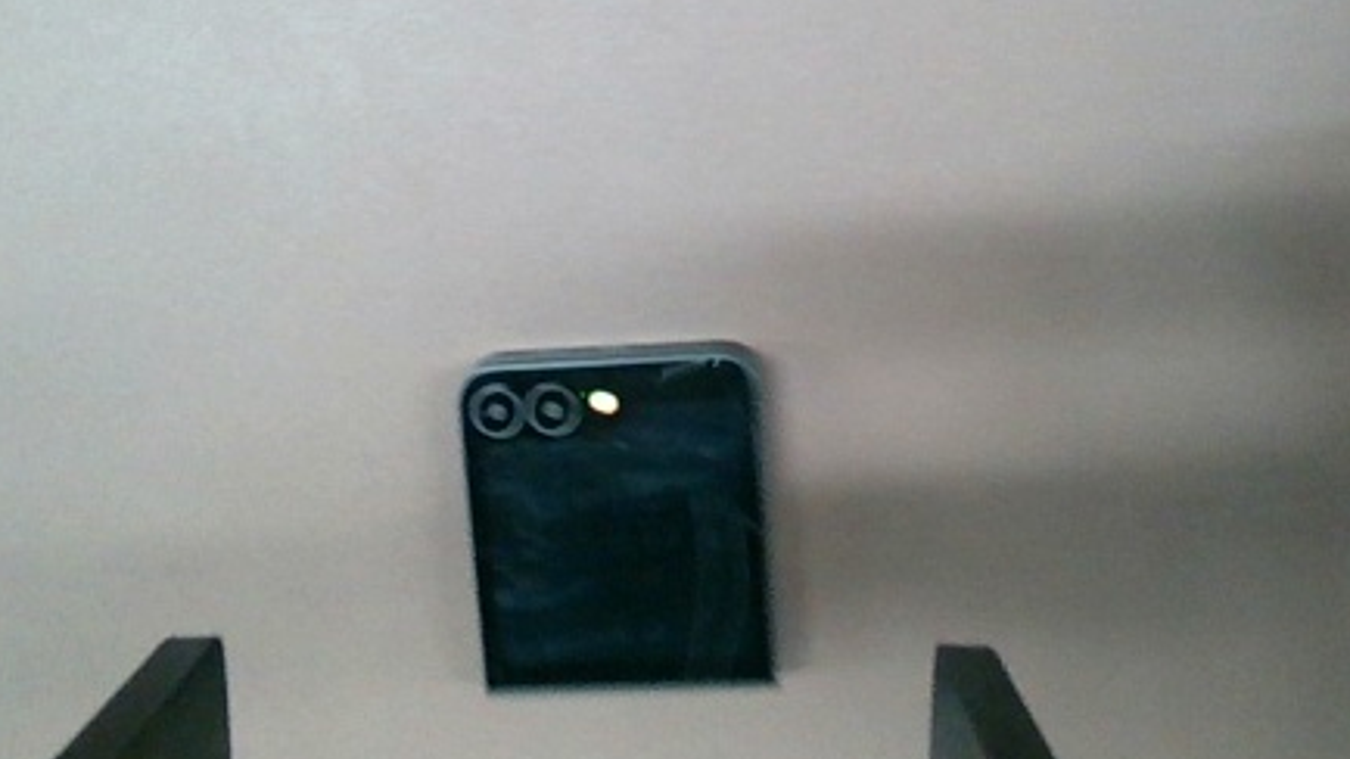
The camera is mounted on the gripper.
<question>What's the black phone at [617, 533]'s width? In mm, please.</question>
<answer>72 mm</answer>
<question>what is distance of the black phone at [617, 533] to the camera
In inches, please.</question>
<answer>11.4 in</answer>
